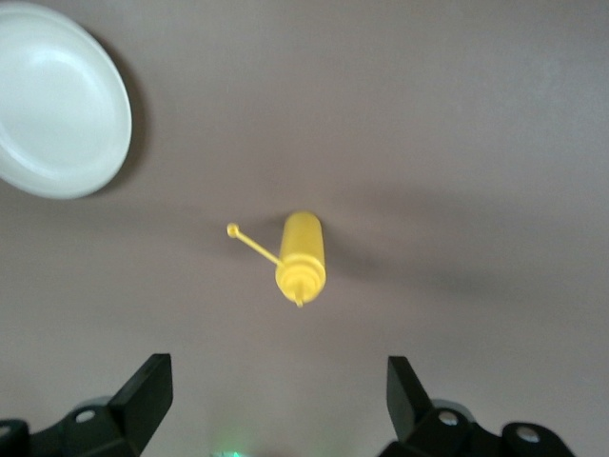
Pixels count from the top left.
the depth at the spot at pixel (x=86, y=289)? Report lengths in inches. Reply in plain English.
The spot at pixel (x=86, y=289) sits 20.2 in from the camera.
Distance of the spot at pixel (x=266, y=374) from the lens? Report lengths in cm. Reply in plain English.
In camera coordinates, the spot at pixel (x=266, y=374) has a depth of 56.1 cm.
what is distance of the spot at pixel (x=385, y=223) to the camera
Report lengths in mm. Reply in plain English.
The spot at pixel (x=385, y=223) is at a depth of 474 mm.
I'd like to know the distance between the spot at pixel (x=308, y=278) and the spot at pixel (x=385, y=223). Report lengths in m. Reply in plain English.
The distance of the spot at pixel (x=308, y=278) from the spot at pixel (x=385, y=223) is about 0.181 m.
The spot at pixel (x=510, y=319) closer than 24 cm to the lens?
no
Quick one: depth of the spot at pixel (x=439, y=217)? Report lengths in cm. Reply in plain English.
The depth of the spot at pixel (x=439, y=217) is 47.1 cm.
